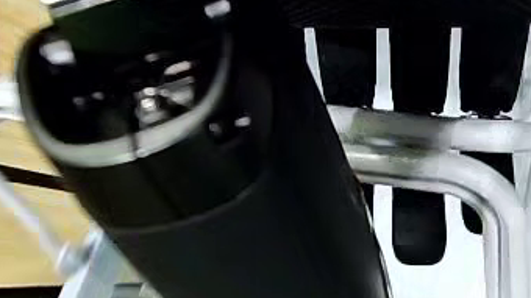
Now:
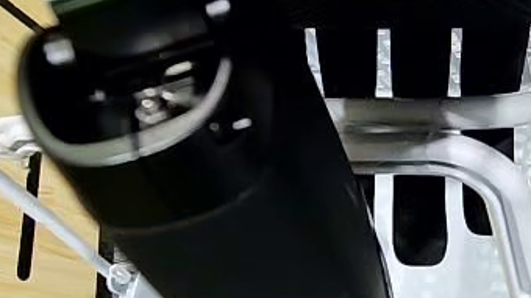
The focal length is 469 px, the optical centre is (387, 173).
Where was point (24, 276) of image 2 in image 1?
hidden
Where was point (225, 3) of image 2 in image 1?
on the gripper
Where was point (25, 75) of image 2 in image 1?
on the gripper
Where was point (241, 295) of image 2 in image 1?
on the gripper
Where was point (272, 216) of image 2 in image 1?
on the gripper
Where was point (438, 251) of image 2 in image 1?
on the gripper
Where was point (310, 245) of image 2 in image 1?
on the gripper
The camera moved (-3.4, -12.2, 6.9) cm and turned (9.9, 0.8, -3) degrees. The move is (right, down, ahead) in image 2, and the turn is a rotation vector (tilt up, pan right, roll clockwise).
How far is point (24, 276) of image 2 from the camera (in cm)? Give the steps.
In image 1: hidden, so can't triangulate
Estimated depth: about 49.4 cm
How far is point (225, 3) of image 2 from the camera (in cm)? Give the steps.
In image 1: it moves with the camera, so can't triangulate
Estimated depth: about 5.3 cm
